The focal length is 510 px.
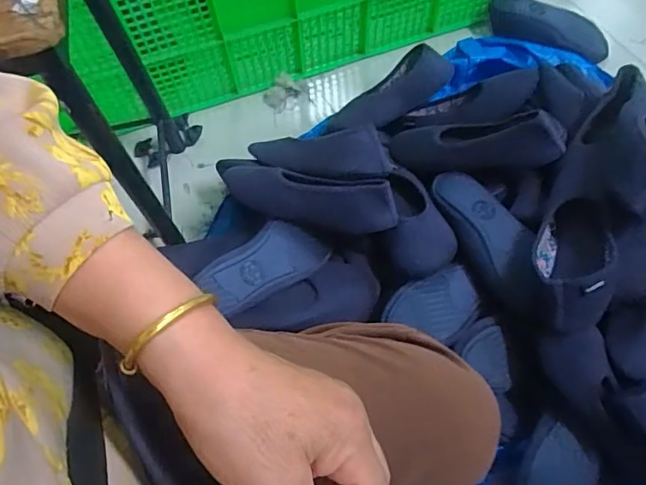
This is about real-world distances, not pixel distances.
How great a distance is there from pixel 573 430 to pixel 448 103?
582 millimetres

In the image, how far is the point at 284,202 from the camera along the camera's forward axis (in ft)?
2.417

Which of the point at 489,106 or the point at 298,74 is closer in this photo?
the point at 489,106

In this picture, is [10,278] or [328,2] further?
[328,2]

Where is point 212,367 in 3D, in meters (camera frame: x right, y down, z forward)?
(-0.047, 0.054, 0.219)

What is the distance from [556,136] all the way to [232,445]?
2.290 feet

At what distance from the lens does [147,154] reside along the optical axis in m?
1.004

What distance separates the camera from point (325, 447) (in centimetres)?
22.2

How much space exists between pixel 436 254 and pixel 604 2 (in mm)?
889

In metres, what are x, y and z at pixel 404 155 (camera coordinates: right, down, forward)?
(0.136, -0.144, 0.846)

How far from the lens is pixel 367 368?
35.8 cm

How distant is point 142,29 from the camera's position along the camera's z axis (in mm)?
871

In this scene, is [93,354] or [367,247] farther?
[367,247]

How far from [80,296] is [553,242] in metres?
0.630

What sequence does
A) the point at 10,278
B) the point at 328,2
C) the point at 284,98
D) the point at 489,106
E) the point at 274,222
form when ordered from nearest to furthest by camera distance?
the point at 10,278 < the point at 274,222 < the point at 489,106 < the point at 328,2 < the point at 284,98

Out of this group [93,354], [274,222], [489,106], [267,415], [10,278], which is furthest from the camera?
[489,106]

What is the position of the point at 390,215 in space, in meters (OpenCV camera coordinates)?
(0.095, -0.038, 0.723)

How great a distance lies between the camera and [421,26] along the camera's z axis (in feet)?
3.630

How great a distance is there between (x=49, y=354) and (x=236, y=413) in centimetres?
14.0

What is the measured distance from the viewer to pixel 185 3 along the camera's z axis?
86.1cm

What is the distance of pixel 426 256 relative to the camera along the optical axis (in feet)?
2.393

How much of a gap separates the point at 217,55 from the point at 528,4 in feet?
2.130

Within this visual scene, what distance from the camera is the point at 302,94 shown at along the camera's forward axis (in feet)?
3.501
